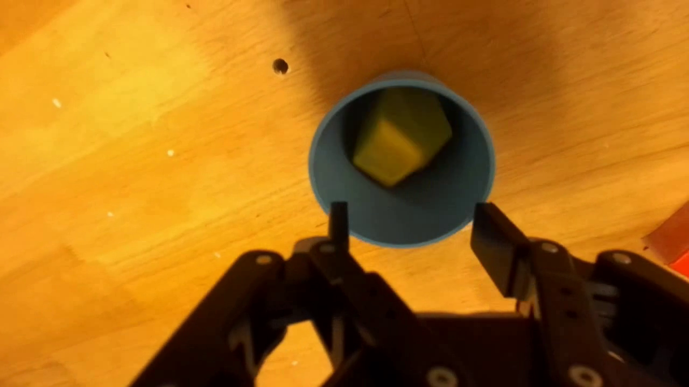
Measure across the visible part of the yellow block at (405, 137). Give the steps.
Physical span: about 4.3 cm
Opposite edges: (368, 113), (434, 157)
Span in pixels = sqrt((434 - 368)^2 + (157 - 113)^2) = 79 px
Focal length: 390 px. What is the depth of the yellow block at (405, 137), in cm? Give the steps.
Distance from the camera = focal length * physical span / span in pixels = 390 * 4.3 / 79 = 21.2 cm
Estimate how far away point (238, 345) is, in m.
0.091
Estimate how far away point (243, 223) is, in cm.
29.3
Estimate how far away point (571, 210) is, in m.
0.250
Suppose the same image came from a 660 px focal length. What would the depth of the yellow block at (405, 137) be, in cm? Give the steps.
Distance from the camera = focal length * physical span / span in pixels = 660 * 4.3 / 79 = 35.9 cm
